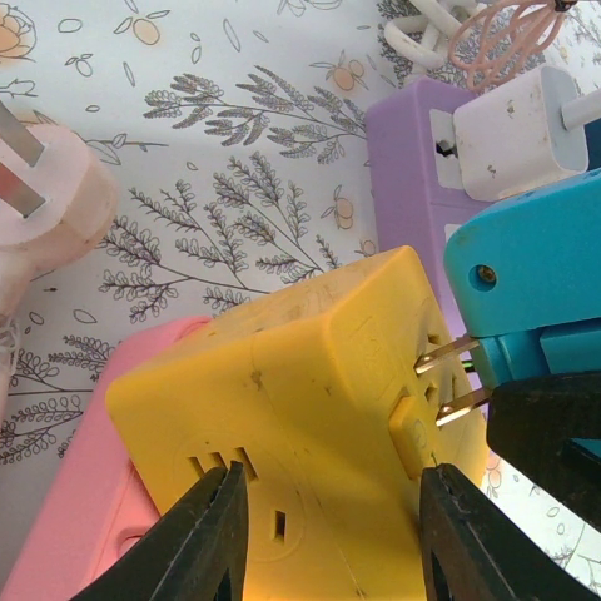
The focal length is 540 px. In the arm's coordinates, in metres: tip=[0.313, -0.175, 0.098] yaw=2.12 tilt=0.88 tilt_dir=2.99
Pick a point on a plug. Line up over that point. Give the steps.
Plug: at (36, 200)
Going straight down, the gripper lands at: (332, 494)
Offset right in the image ≈ -0.042 m
Offset up in the image ≈ 0.065 m
Image right, in the arm's axes = (cos(yaw), sin(yaw)) = (cos(2.12), sin(2.12)) = (-0.522, 0.853)
Image up, in the arm's axes = (-sin(yaw), cos(yaw)) = (-0.853, -0.522)
Move = offset right × image right + offset up × image up = -0.042 × (-0.522, 0.853) + 0.065 × (-0.853, -0.522) = (-0.034, -0.070) m
Goal = tip + move = (0.313, -0.175) + (-0.034, -0.070) = (0.279, -0.245) m
Length of the move = √((-0.034)² + (-0.070)²) = 0.078 m
Lined up before moving (within 0.02 m)? 0.078 ≥ 0.02, so no
